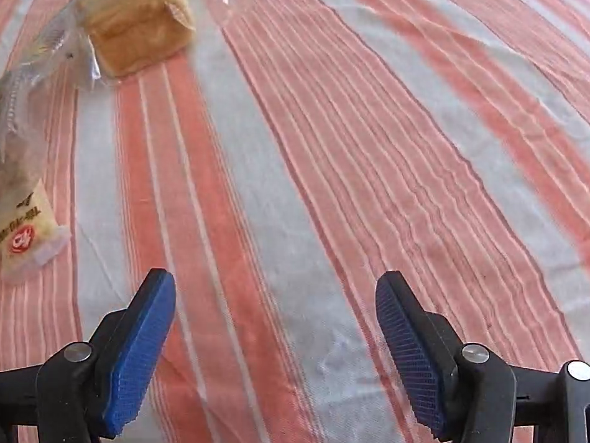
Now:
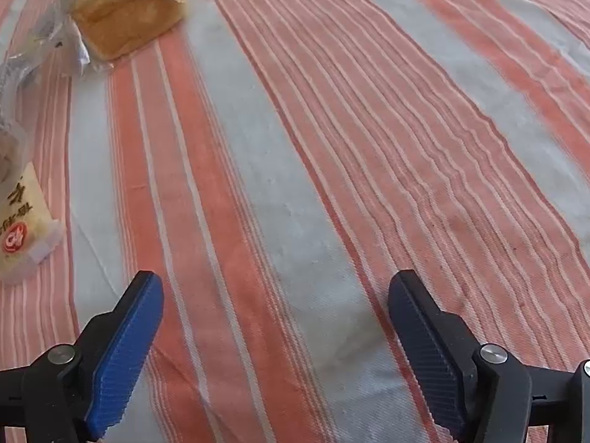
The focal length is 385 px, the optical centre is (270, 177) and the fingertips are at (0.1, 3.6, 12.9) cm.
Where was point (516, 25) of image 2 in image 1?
[500, 75]
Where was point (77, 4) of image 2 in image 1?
[92, 19]
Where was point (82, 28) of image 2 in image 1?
[96, 43]
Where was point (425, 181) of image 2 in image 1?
[407, 214]
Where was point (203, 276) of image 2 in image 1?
[204, 286]
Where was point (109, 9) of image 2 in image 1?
[122, 27]
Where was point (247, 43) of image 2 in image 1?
[250, 74]
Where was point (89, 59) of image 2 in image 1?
[99, 74]
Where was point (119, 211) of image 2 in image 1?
[124, 222]
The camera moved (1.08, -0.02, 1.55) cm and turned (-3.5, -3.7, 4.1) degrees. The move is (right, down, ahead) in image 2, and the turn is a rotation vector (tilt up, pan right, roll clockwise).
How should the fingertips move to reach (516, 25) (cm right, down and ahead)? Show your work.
Match in image 1: (500, 75)
Lens distortion: too large to triangulate
Estimated depth ≈ 18.0 cm
Right of the camera ≈ 14.6 cm
Down from the camera ≈ -8.9 cm
Offset = (right, down, depth) - fingertips = (14.6, -8.9, 18.0) - (0.1, 3.6, 12.9) = (14.5, -12.5, 5.1) cm
Would the fingertips close on that exact spot? no
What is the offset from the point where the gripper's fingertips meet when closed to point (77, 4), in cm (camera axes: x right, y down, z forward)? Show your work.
Match in image 1: (92, 19)
Lens distortion: too large to triangulate
Estimated depth ≈ 18.8 cm
Right of the camera ≈ -11.3 cm
Down from the camera ≈ -10.1 cm
Offset = (right, down, depth) - fingertips = (-11.3, -10.1, 18.8) - (0.1, 3.6, 12.9) = (-11.4, -13.7, 5.9) cm
Would the fingertips close on that exact spot? no
